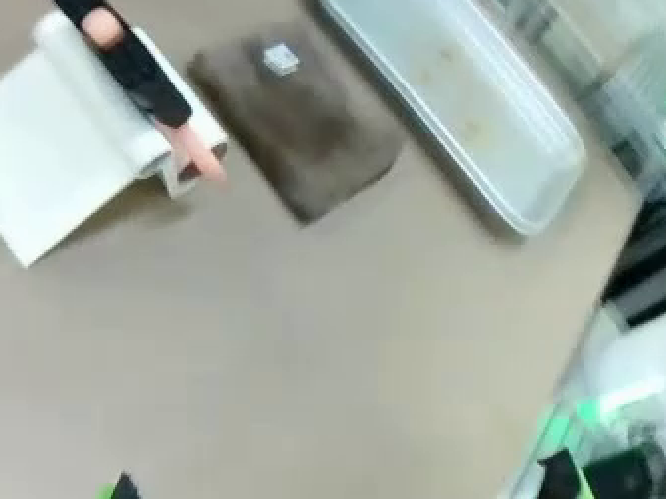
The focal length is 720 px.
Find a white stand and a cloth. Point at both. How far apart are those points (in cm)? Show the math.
White stand: at (50, 144), depth ≈ 40.2 cm
Cloth: at (319, 144), depth ≈ 59.7 cm
Difference in the image plane ≈ 16.8 cm
Depth difference = 59.7 - 40.2 = 19.5 cm
Total distance = √(difference in the image plane² + depth difference²) = √(16.8² + 19.5²) = 25.7 cm
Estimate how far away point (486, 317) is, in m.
0.633
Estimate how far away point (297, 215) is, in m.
0.557
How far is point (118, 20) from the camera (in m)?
0.330
